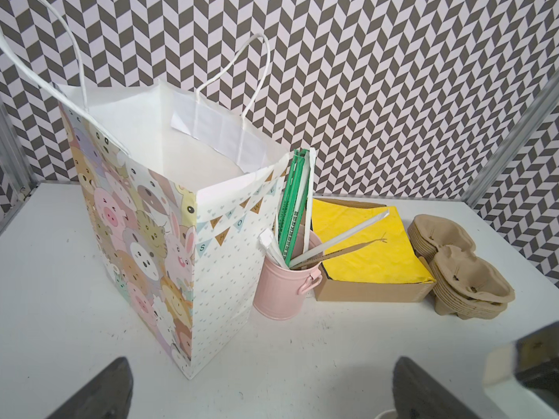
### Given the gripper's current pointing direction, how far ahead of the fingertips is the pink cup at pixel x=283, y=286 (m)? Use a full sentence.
The fingertips would draw even with the pink cup at pixel x=283, y=286 after a forward move of 0.233 m.

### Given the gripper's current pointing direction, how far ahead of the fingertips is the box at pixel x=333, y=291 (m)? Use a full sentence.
The fingertips would draw even with the box at pixel x=333, y=291 after a forward move of 0.287 m.

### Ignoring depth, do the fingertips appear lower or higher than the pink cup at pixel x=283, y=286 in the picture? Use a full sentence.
The fingertips are lower in the picture.

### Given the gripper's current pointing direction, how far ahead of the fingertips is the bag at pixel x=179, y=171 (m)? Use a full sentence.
The fingertips would draw even with the bag at pixel x=179, y=171 after a forward move of 0.303 m.

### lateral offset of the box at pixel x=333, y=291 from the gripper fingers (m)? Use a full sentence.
The lateral move that lines the hand up with the box at pixel x=333, y=291 is 0.134 m right.

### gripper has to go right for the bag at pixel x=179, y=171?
No

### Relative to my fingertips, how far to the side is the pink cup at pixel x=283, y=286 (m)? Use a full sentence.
The horizontal offset in the image from the tool tip to the pink cup at pixel x=283, y=286 is 0.042 m right.

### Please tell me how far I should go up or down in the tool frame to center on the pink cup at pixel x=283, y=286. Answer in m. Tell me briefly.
Move the gripper 0.155 m down.

